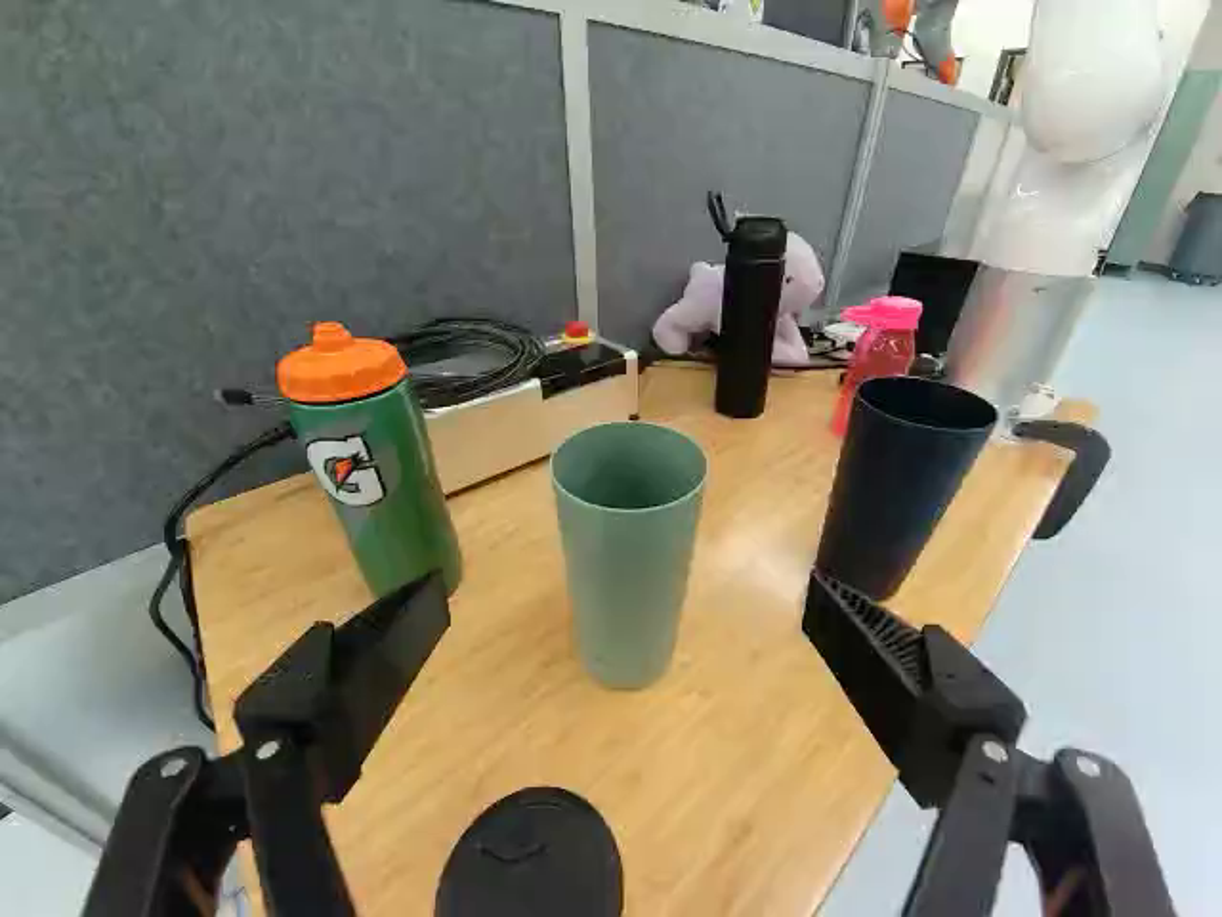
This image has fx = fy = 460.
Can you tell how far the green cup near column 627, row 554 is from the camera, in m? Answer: 0.232 m, roughly.
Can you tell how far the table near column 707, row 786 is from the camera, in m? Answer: 0.266 m, roughly.
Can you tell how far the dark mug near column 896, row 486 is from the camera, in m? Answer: 0.311 m, roughly.
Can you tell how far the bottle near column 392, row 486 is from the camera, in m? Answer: 0.300 m, roughly.
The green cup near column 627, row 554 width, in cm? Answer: Maybe 7.3 cm.
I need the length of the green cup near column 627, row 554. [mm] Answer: I'd say 175 mm.
